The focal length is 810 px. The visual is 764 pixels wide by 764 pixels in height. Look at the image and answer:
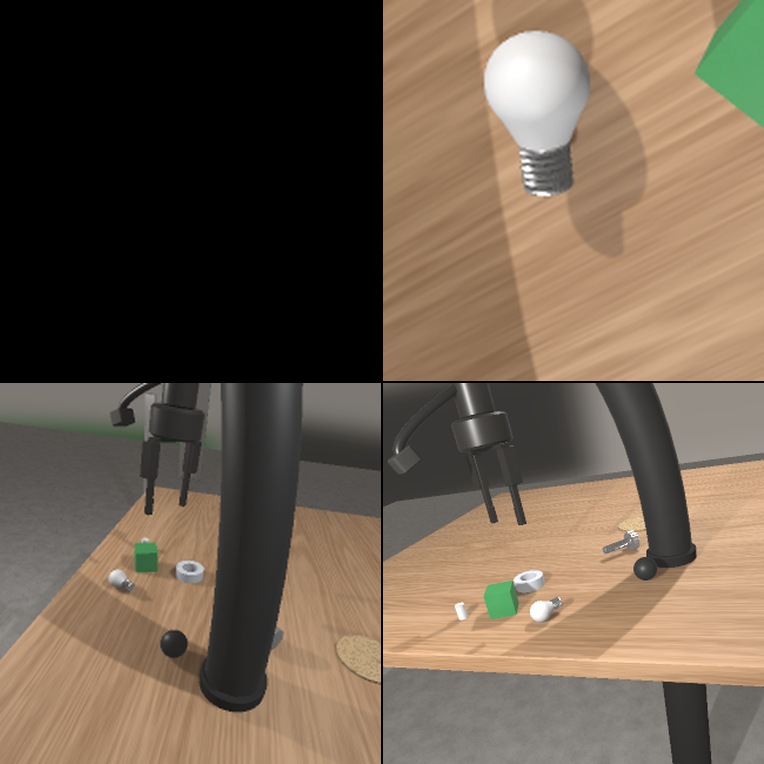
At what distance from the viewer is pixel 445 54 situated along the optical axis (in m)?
0.292

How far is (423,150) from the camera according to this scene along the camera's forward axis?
31.2cm

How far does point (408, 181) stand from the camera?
320 mm

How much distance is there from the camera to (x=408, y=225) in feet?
1.081
